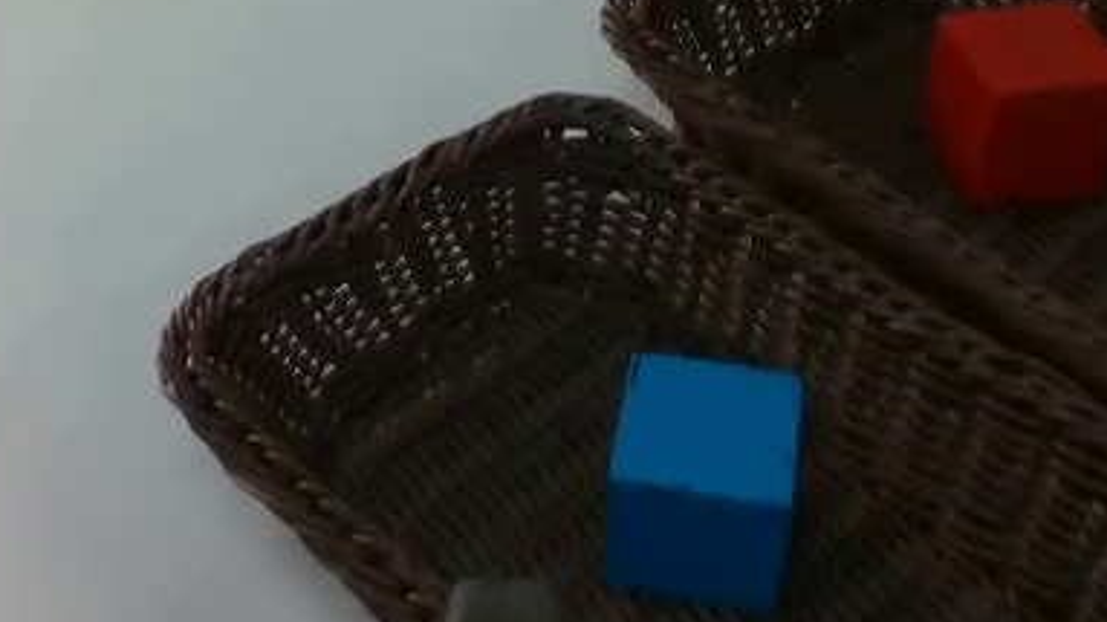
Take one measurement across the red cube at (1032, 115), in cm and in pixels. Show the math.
Real size ≈ 7.0 cm
Edge pixels: (1022, 3), (1040, 202)
Apparent size = √((1040 - 1022)² + (202 - 3)²) = 200 px
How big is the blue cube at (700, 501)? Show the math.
Real size ≈ 7.1 cm
Edge pixels: (689, 603), (716, 359)
Apparent size = √((716 - 689)² + (603 - 359)²) = 245 px
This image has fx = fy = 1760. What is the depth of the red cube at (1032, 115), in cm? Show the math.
Depth = focal length × real size / apparent size = 1760 × 7.0 / 200 = 61.6 cm
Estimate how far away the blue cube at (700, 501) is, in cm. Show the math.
Depth = focal length × real size / apparent size = 1760 × 7.1 / 245 = 51.0 cm
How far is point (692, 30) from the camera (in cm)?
65.5
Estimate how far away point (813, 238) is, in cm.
55.2
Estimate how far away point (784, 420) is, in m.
0.50
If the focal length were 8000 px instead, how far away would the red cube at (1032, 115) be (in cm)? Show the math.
Depth = focal length × real size / apparent size = 8000 × 7.0 / 200 = 280.0 cm
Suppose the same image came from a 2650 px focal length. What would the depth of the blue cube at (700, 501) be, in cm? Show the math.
Depth = focal length × real size / apparent size = 2650 × 7.1 / 245 = 76.8 cm
